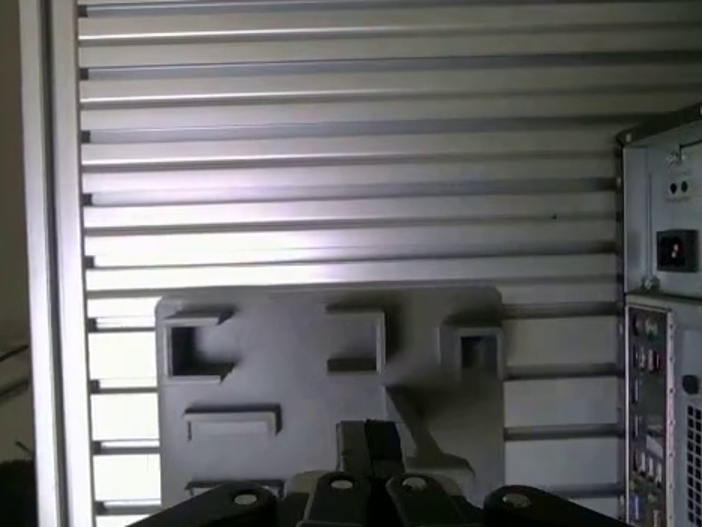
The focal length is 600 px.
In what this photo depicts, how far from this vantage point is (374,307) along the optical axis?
371 mm

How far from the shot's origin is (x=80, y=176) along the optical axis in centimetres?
36.8

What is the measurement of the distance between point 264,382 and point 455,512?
0.270 metres

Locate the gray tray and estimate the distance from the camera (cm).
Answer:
(288, 385), 36.8 cm

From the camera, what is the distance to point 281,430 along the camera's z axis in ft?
1.208

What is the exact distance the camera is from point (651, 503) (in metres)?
0.350

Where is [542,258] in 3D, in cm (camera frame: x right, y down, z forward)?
(12.1, -0.3, 38.3)

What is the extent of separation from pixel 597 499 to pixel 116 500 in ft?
1.019

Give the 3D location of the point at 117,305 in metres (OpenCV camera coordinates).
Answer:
(-0.149, 0.027, 0.369)

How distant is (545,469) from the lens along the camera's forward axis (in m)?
0.387

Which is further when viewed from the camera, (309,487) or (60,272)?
(60,272)

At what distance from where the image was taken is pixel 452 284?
380 millimetres

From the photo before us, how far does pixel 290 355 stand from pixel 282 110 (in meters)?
0.153

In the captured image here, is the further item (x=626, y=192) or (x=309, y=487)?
(x=626, y=192)

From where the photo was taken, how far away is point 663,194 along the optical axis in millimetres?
356

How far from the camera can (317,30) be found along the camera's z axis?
37.0 cm
